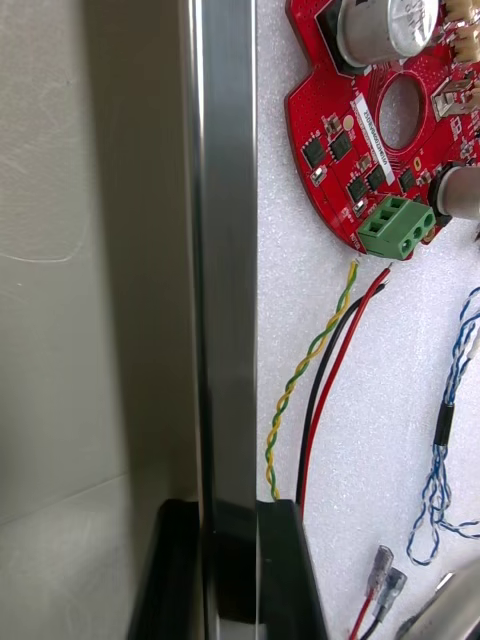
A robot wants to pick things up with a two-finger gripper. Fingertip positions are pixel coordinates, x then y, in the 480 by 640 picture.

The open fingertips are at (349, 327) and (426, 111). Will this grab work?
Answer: Yes

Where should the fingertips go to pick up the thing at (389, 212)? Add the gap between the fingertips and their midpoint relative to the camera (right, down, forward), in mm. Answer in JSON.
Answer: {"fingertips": [[368, 183], [401, 265]], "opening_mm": 33, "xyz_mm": [46, -27, 117]}

